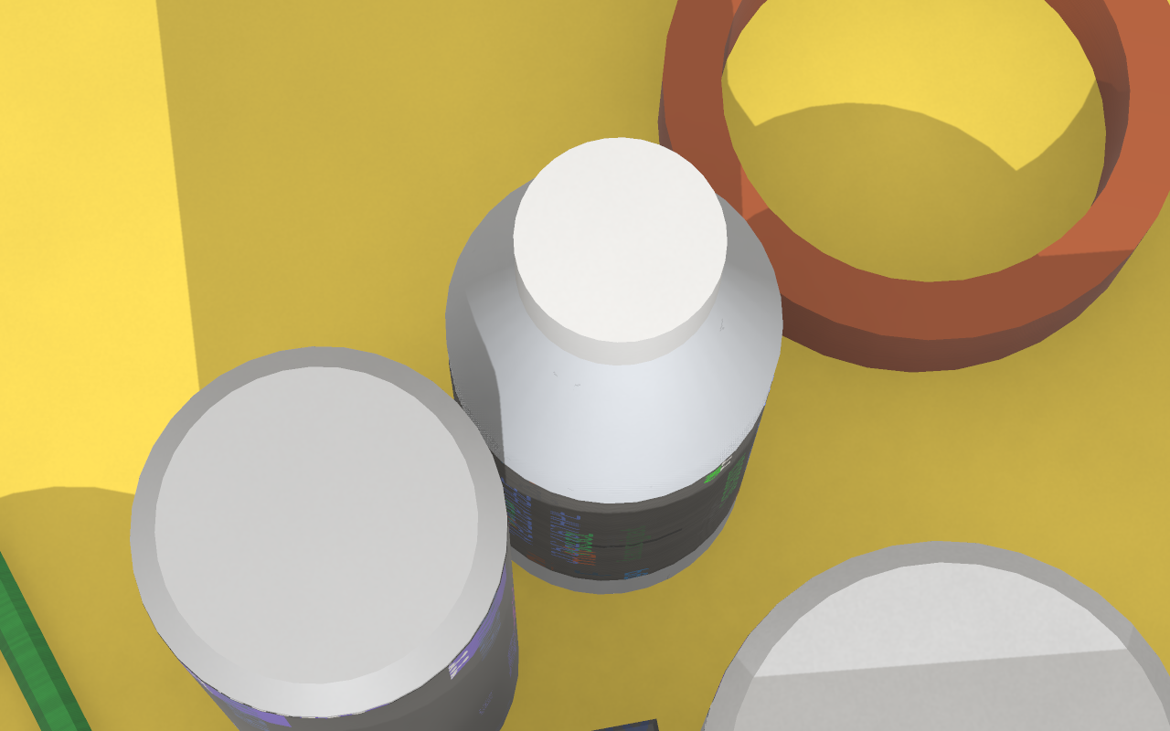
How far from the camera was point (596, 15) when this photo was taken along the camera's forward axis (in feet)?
1.835

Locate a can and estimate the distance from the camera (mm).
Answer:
[331,549], 397 mm

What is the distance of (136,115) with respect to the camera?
553mm

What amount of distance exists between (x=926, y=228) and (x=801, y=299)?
1.63 inches

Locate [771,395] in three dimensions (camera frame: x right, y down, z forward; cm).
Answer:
(3.5, 0.6, 54.1)

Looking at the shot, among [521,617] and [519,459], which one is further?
[521,617]

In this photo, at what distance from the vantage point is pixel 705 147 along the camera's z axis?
0.528 m

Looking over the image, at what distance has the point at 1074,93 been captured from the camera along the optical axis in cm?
55.6

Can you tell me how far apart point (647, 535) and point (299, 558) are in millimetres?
96

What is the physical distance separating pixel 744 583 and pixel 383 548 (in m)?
0.148

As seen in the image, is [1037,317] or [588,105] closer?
[1037,317]

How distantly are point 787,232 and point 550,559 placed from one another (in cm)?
7.5

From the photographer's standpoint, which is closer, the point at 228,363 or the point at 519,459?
the point at 519,459

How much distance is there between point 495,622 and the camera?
41.9 cm

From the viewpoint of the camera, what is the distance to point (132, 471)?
21.10 inches

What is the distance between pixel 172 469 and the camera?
1.310 ft

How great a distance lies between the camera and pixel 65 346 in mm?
542

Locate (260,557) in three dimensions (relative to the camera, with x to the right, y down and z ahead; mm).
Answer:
(-45, 27, 396)
